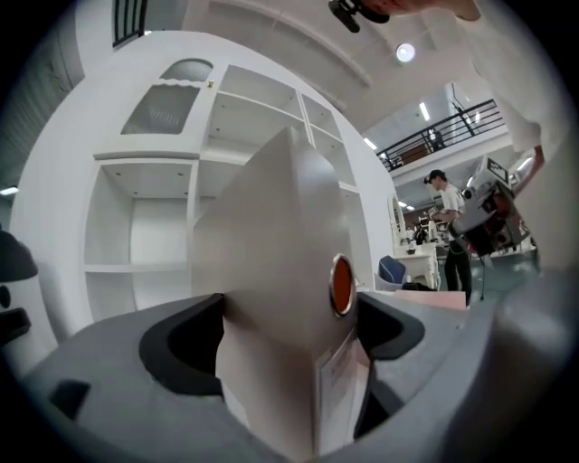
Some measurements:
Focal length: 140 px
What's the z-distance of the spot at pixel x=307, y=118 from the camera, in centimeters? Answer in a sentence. Measured from the camera, the spot at pixel x=307, y=118 is 56.1 cm away.
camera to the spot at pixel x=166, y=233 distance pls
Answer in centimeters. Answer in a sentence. In camera coordinates, the spot at pixel x=166, y=233 has a depth of 39.2 cm.
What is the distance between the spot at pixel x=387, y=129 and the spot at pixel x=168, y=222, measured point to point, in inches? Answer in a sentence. The Euclidean distance from the spot at pixel x=387, y=129 to the spot at pixel x=168, y=222 measures 229.2 in.
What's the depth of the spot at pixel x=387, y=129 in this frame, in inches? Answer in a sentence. In camera coordinates, the spot at pixel x=387, y=129 has a depth of 134.6 in.
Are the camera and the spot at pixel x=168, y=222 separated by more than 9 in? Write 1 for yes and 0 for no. 1
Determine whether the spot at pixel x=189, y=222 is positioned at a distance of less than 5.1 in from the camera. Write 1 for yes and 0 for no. 0
